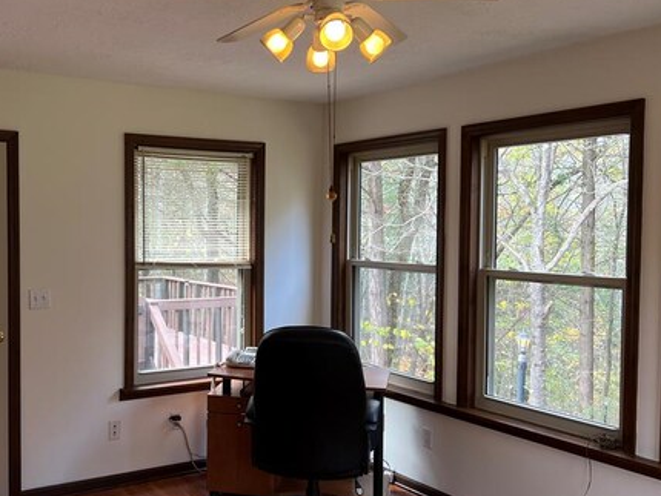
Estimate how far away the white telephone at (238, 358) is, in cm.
400.2
